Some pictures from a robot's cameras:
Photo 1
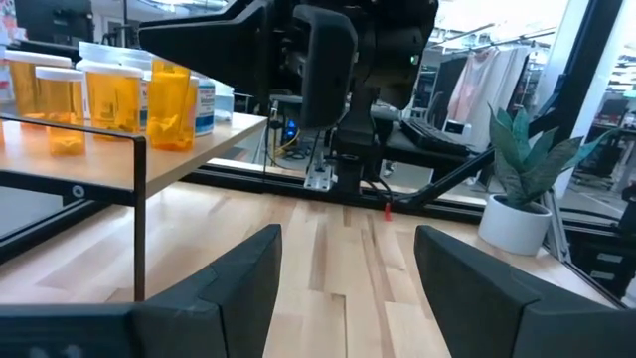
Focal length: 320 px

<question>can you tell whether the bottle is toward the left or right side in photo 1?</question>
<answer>left</answer>
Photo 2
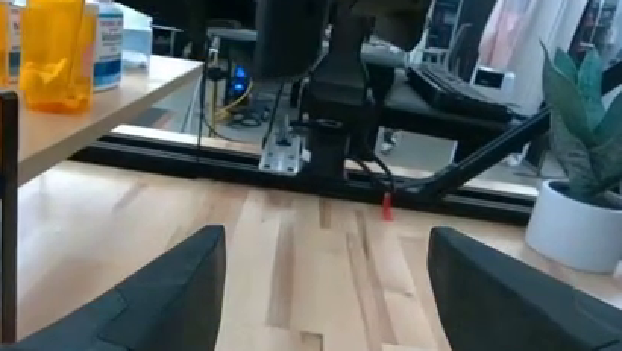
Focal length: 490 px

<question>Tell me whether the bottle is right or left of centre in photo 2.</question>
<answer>left</answer>
